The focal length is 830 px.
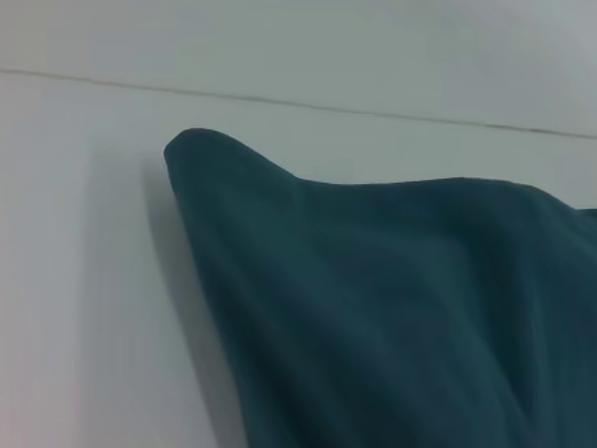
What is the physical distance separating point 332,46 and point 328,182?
11.3cm

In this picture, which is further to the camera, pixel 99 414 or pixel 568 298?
pixel 568 298

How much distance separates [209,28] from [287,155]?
3.55 inches

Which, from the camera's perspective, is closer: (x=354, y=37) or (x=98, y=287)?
(x=98, y=287)

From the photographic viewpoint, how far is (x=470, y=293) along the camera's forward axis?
333 mm

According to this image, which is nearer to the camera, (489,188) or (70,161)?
(70,161)

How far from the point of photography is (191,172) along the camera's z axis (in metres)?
0.311

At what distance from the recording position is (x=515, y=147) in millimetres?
431

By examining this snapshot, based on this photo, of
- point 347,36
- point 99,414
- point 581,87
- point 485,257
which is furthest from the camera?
point 581,87

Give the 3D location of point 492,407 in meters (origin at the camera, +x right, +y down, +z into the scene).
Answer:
(0.065, 0.061, 0.288)

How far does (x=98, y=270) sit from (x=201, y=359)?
0.045 m

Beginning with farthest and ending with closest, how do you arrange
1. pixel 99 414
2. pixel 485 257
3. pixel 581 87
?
pixel 581 87 > pixel 485 257 > pixel 99 414

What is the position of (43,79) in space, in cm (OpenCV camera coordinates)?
(-10.2, -5.8, 32.9)

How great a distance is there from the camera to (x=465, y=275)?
339mm

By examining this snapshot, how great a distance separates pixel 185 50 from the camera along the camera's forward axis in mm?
380

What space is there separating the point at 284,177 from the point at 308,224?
25mm

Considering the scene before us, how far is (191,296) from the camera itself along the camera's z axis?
0.281m

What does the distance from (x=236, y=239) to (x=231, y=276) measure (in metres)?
0.018

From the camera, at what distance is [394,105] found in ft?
1.365

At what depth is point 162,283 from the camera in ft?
0.917

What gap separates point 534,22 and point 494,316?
29.1cm

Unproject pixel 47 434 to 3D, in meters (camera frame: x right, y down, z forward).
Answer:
(-0.068, 0.057, 0.228)

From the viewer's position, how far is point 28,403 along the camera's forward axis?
0.232m
